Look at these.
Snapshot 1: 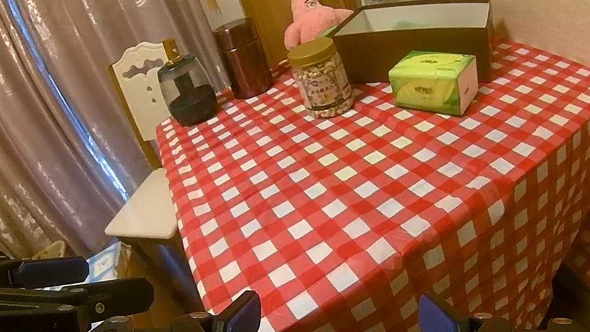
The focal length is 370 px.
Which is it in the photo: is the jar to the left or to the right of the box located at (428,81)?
left
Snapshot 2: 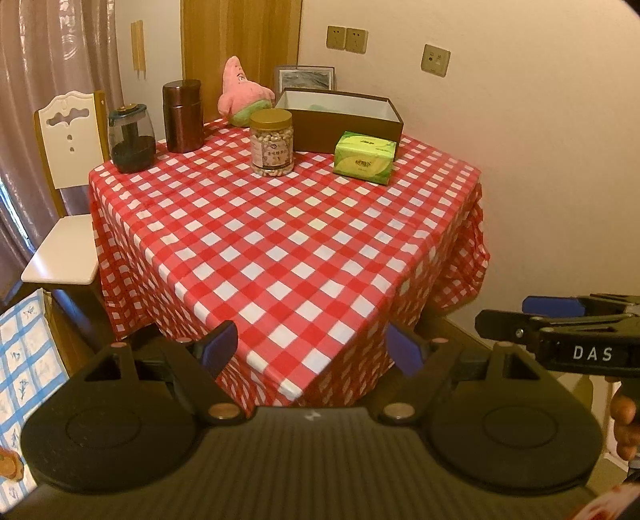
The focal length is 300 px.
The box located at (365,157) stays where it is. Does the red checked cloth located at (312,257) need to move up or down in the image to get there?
up
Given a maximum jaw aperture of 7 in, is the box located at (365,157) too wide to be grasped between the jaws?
No
